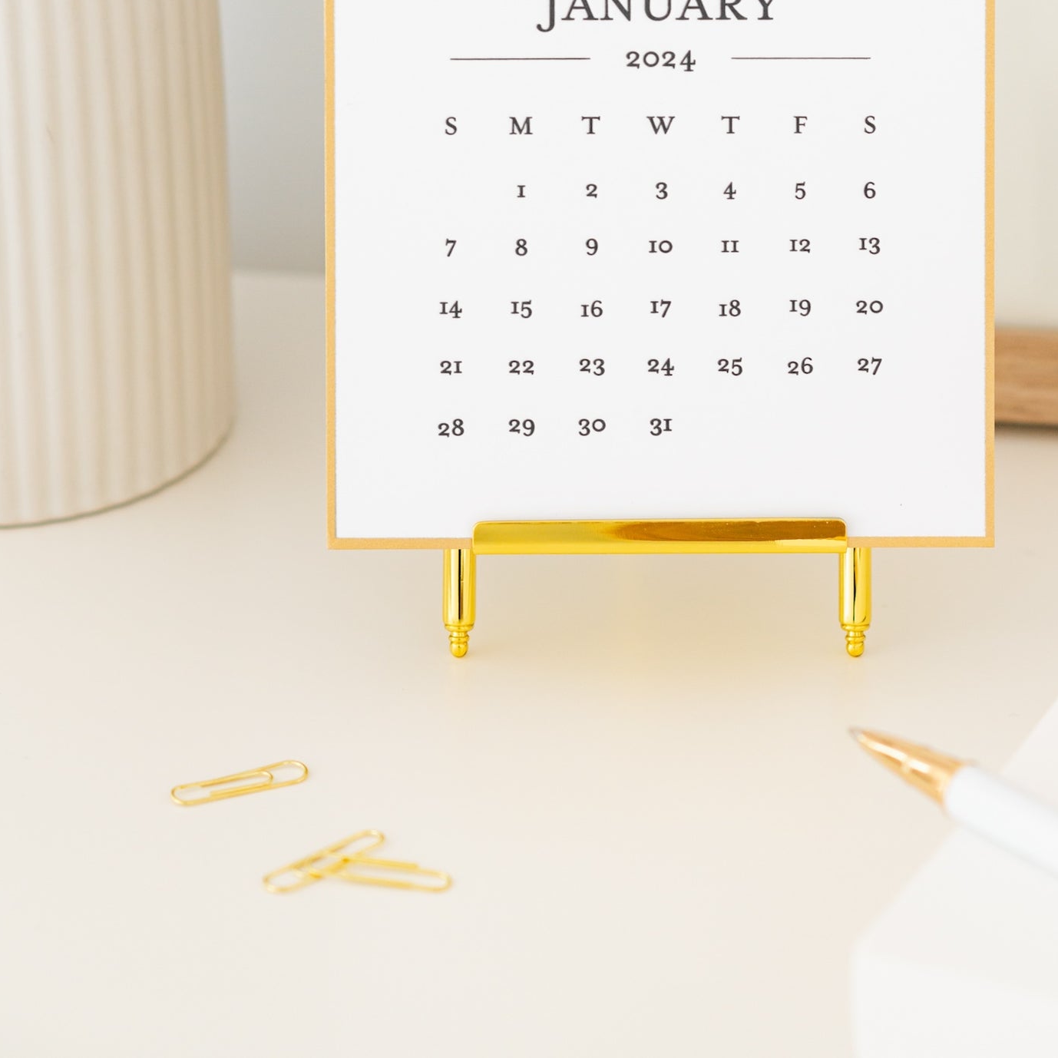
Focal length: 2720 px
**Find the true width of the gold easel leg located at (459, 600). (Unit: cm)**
About 0.6 cm across.

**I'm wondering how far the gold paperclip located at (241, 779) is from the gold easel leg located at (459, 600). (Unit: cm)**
They're about 6.0 cm apart.

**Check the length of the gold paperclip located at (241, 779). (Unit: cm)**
About 2.7 cm, I think.

